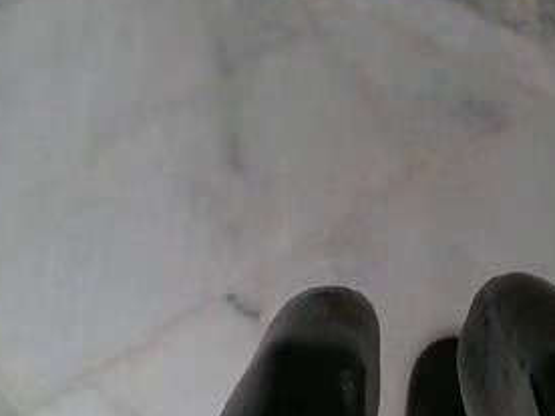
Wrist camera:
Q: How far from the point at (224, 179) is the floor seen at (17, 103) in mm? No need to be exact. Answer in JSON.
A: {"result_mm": 195}
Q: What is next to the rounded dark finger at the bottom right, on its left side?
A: A smaller black rounded shape
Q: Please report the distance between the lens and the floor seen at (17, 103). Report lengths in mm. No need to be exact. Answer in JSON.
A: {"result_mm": 747}
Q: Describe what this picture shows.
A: A pale grey, marble-like surface with faint veins and darker marks, with dark rounded gripper fingers reaching in at the bottom edge.
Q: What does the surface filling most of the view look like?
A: Pale, veined, marble-like stone
